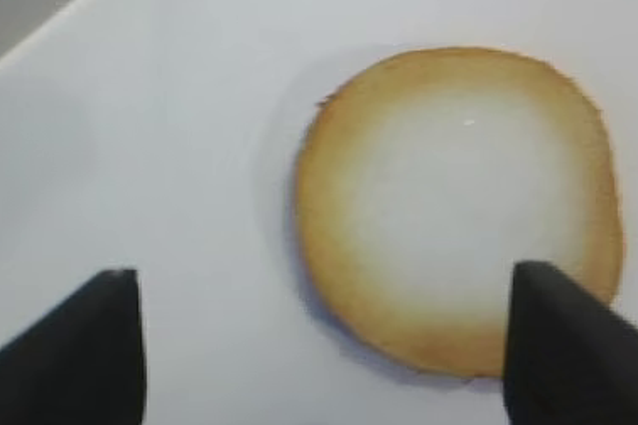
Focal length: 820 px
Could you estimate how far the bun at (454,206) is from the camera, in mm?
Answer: 232
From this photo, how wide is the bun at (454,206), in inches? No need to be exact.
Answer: 4
